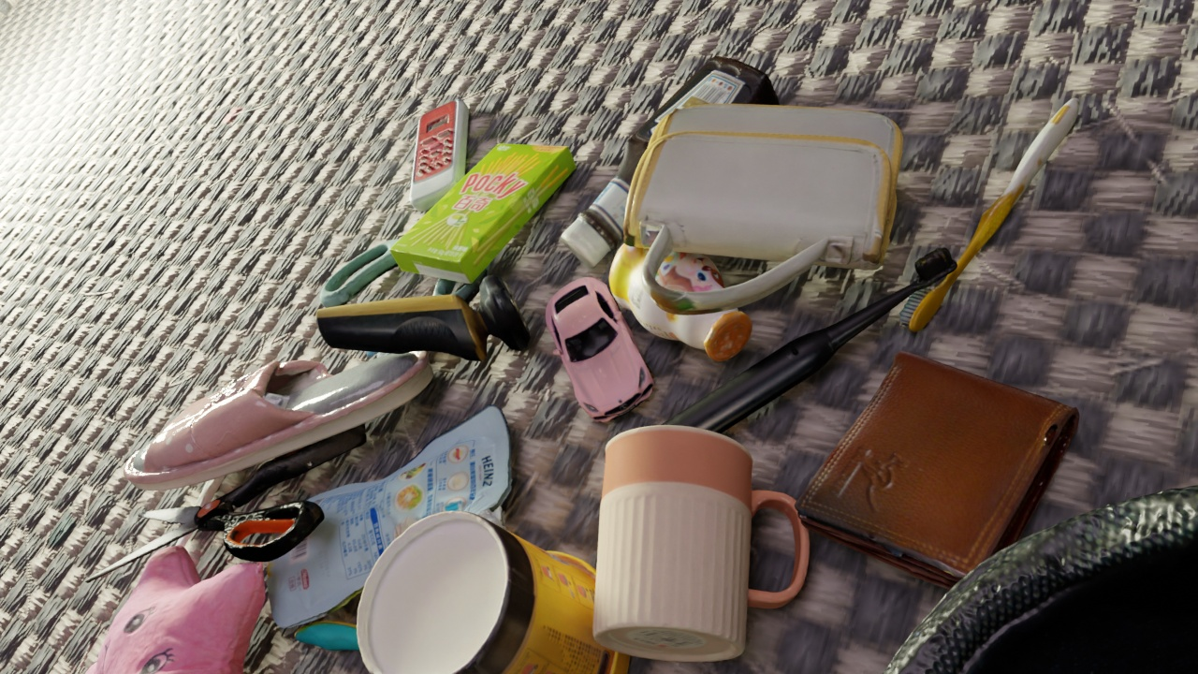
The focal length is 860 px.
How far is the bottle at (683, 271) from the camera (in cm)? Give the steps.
Edges: (610, 266), (752, 327)
Real size parallel to the image plane ≈ 10.3 cm
Size in the image = √((752 − 610)² + (327 − 266)²) = 155 px
Depth = focal length × real size ÷ size in the image = 860 × 10.3 ÷ 155 = 57.1 cm
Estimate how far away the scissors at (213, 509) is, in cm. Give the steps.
Edges: (89, 578), (364, 427)
Real size parallel to the image plane ≈ 23.2 cm
Size in the image = √((364 − 89)² + (578 − 427)²) = 314 px
Depth = focal length × real size ÷ size in the image = 860 × 23.2 ÷ 314 = 63.5 cm
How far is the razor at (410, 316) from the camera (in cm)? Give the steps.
Edges: (331, 347), (518, 310)
Real size parallel to the image plane ≈ 14.5 cm
Size in the image = √((518 − 331)² + (347 − 310)²) = 191 px
Depth = focal length × real size ÷ size in the image = 860 × 14.5 ÷ 191 = 65.3 cm
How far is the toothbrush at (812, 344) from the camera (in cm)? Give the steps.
Edges: (691, 426), (953, 258)
Real size parallel to the image plane ≈ 18.8 cm
Size in the image = √((953 − 691)² + (426 − 258)²) = 311 px
Depth = focal length × real size ÷ size in the image = 860 × 18.8 ÷ 311 = 52.0 cm
